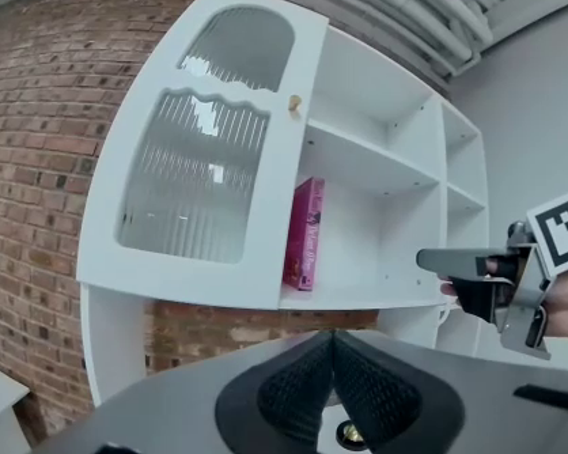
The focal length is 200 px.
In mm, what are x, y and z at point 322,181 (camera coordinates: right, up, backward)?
(82, 101, -438)

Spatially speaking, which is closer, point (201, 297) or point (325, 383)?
point (325, 383)

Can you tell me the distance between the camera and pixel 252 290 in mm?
287

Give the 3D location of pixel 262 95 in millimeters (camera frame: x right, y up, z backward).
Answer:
(-43, 220, -323)

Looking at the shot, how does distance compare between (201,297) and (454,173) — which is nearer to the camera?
(201,297)

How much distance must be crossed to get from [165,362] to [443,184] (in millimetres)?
932

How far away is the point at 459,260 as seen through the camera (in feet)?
0.515

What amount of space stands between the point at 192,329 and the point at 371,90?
0.908 meters

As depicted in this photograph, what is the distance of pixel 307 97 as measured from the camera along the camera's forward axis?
33.9cm

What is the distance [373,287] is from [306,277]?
1.060ft

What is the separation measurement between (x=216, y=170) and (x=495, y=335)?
3.943 feet

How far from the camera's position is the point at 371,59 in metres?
0.446

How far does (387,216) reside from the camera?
24.36 inches

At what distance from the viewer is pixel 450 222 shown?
61.7 cm

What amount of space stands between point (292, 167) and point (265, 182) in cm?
5.0

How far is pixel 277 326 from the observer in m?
0.595

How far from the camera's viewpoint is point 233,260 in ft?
0.960

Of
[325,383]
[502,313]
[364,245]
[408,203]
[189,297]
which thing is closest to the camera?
[325,383]

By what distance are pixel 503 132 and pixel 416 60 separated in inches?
28.62

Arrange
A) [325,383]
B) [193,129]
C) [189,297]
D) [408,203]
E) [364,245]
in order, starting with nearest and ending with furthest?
1. [325,383]
2. [189,297]
3. [193,129]
4. [408,203]
5. [364,245]

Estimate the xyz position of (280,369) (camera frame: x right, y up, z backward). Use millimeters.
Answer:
(-4, -55, -70)

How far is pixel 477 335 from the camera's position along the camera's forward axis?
437 mm

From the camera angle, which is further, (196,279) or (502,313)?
(196,279)
